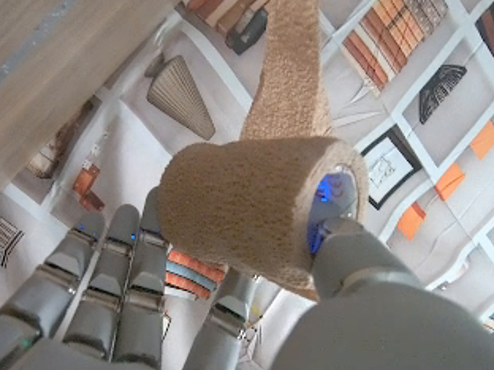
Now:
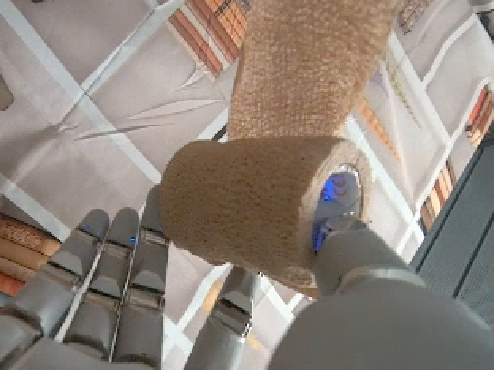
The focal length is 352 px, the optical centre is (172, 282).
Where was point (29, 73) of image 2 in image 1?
[228, 110]
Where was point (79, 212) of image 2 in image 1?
hidden
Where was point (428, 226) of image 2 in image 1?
out of view
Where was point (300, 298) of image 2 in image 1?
[433, 287]
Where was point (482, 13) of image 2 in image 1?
out of view
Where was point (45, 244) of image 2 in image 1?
hidden
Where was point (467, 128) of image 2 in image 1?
out of view
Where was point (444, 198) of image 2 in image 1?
out of view
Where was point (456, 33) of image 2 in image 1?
out of view
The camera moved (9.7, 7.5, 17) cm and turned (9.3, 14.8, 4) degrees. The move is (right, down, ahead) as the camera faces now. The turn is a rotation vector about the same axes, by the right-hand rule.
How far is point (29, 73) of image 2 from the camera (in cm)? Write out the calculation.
Match in image 1: (228, 110)
Lens distortion: small, but non-square pixels can throw off triangulation
Depth ≈ 42.8 cm
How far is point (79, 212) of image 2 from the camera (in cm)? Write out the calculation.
Match in image 1: hidden, so can't triangulate
Depth ≈ 44.5 cm
